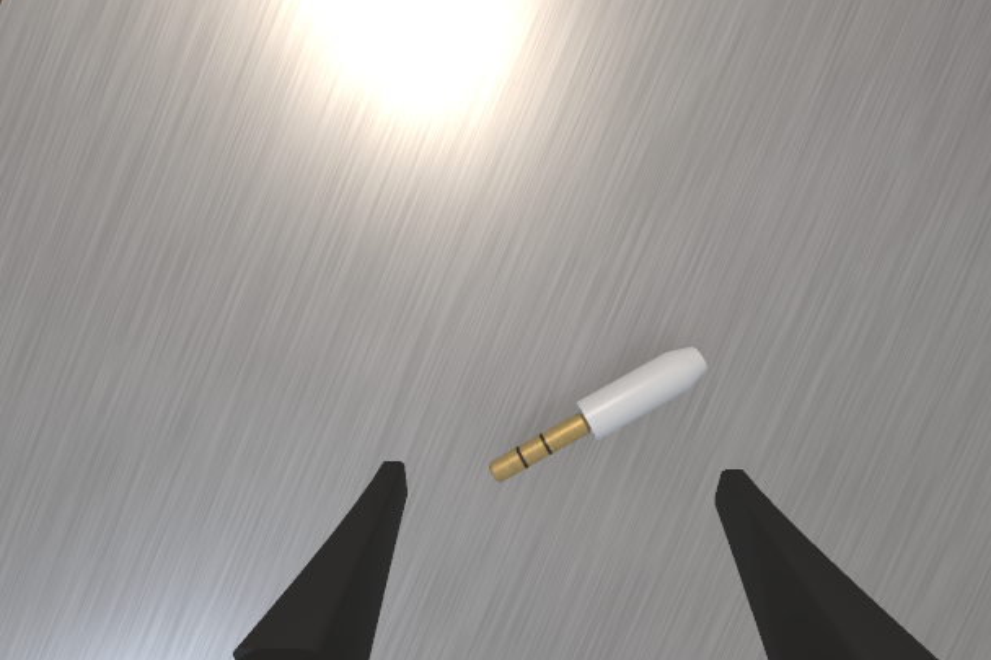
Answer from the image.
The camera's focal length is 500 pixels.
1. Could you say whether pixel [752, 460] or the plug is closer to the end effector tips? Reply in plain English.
Should be the plug.
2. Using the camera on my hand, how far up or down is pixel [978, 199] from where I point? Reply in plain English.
You need 1.9 inches up.
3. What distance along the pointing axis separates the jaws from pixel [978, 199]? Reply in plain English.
2.5 inches in the pointing direction.
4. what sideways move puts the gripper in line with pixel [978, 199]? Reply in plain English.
4.9 inches to the right, roughly.
